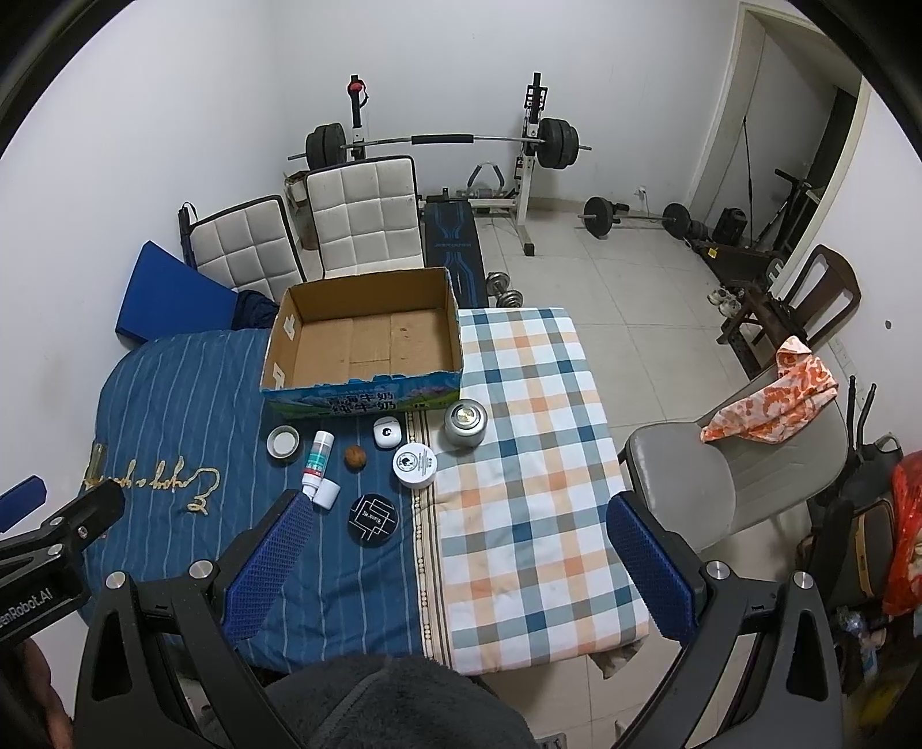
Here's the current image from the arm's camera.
**Question:** Of the barbell rack at (444,140) and the black round disc at (373,517), which sits deeper in the scene?
**Answer:** the barbell rack

**Question:** Who's farther from the camera here, the silver can at (464,424) or the grey chair at (721,473)?
**Answer:** the grey chair

**Question:** How wide is the white round jar at (415,464), for grasping purposes?
**Answer:** 2.6 inches

**Question:** How far would I have to move to get from the silver can at (464,424) to the white round jar at (415,464) in a straight line?
**Answer:** 3.8 inches

**Question:** How far apart, point to point, are the grey chair at (721,473) and the checked cloth at (519,461)?
**Answer:** 28.5 inches

